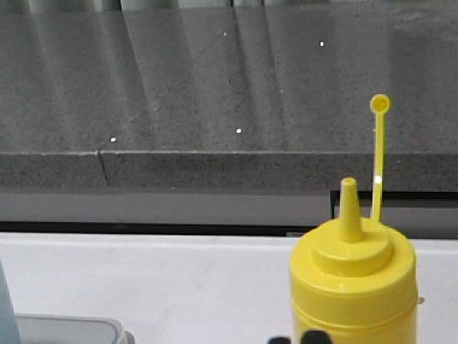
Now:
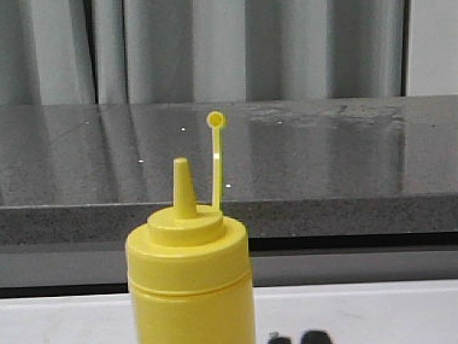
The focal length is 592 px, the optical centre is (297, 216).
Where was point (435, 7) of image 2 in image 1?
out of view
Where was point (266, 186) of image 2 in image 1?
[416, 131]
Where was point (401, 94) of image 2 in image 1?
out of view
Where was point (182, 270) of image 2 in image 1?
[348, 310]
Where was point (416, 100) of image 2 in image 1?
out of view
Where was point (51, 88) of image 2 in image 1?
out of view
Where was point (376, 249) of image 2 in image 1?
out of view
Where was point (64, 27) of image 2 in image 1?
out of view
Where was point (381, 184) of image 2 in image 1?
out of view
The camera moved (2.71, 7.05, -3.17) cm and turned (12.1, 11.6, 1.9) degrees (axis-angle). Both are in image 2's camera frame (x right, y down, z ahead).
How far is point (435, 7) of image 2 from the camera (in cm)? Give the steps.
Match in image 1: out of view, so can't triangulate
Depth by eye ≈ 110.7 cm
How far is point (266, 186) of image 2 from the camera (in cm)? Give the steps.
Match in image 1: (416, 131)
Lens distortion: small
Without the rotation = (416, 131) rotated by (-12.1, -11.6, -1.9) degrees = (293, 256)
Shift in y = 256 − 186 = 70 px
Pixels from centre = 256 − 216 = 40 px
Depth = (focal length × move down − pixels from centre × move ahead) / shift = (592 × 7.05 − 40 × (-3.17)) / 70 = (4173.6 − (-126.8)) / 70 = 4300.4 / 70 = 61.4 cm
